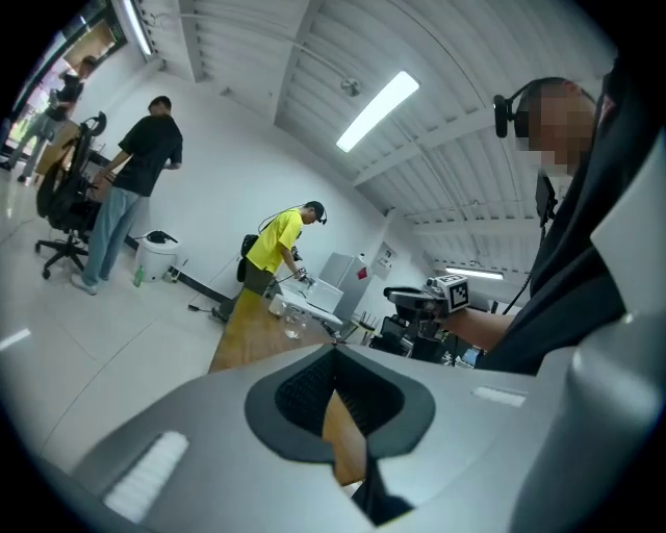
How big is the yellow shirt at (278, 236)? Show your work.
Physical size ≈ 65.5 cm
Edge pixels: (258, 267), (296, 209)
Size in the image = sqrt((296 - 258)^2 + (267 - 209)^2) = 69 px
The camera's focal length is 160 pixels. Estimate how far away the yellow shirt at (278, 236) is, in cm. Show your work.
Depth = focal length * physical size / size in the image = 160 * 65.5 / 69 = 151.9 cm
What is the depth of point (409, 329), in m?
3.041
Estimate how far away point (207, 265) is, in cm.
187.3
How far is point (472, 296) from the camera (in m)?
3.150
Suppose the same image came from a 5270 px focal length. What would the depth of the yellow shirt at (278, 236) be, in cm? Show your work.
Depth = focal length * physical size / size in the image = 5270 * 65.5 / 69 = 5002.7 cm
